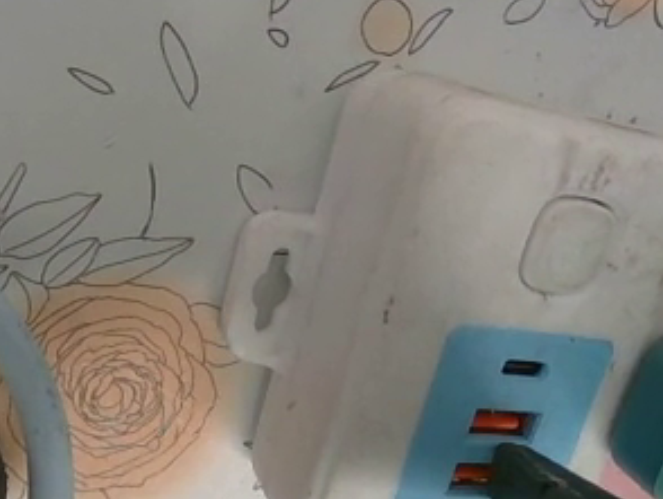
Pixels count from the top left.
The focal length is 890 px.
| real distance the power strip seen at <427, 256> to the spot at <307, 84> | 4 cm |
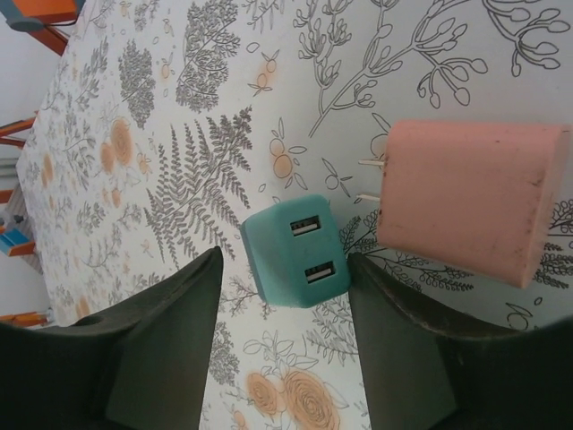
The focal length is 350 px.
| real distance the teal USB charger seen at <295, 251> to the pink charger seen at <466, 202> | 6 cm |
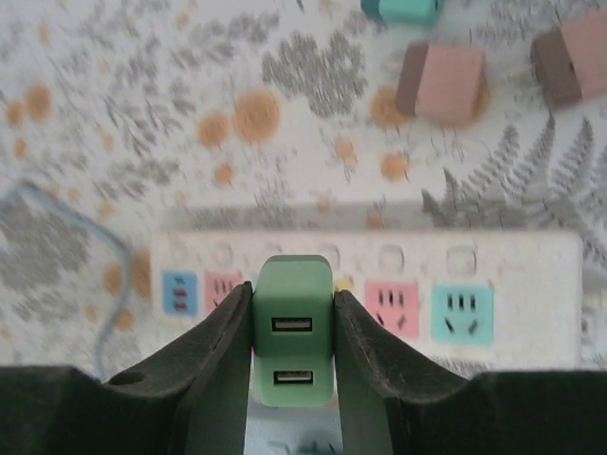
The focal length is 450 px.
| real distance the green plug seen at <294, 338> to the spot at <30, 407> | 11 cm |
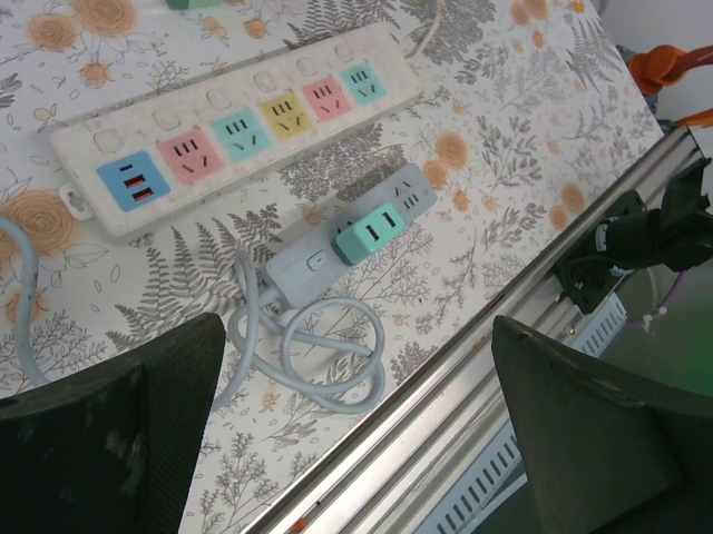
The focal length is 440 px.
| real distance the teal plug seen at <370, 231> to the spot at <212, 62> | 20 cm |
